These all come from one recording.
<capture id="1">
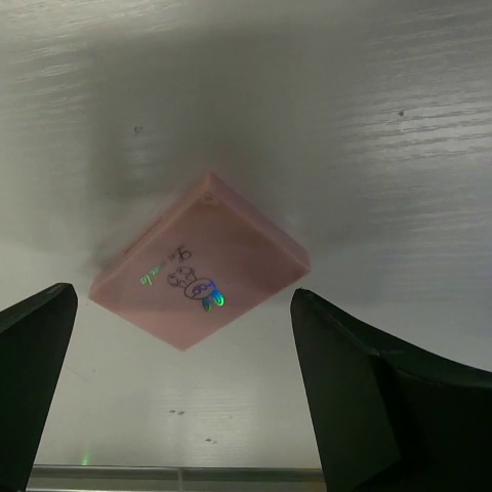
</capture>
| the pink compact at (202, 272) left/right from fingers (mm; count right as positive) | 8 |
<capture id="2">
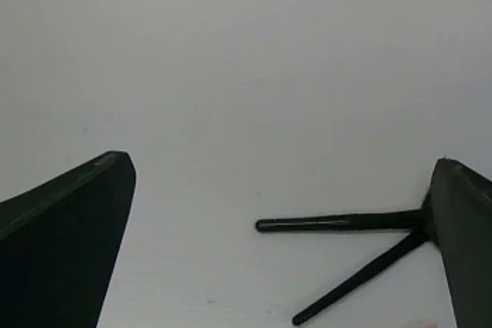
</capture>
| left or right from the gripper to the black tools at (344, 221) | right |
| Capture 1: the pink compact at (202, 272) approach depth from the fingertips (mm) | 7 |
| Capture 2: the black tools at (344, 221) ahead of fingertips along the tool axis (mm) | 138 |
